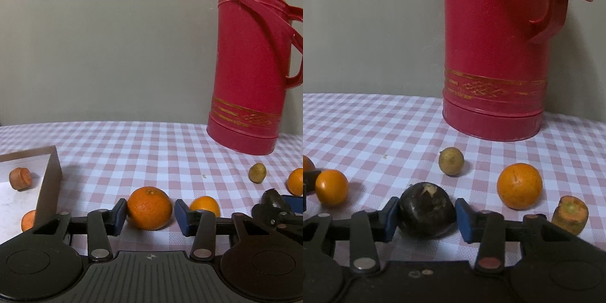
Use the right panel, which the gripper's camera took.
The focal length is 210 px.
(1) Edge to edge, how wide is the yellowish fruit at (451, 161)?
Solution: Around 0.025 metres, I'd say.
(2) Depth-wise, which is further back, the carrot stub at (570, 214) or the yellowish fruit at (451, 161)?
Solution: The more distant is the yellowish fruit.
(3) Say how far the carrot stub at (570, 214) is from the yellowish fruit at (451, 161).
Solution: Roughly 0.115 metres in a straight line.
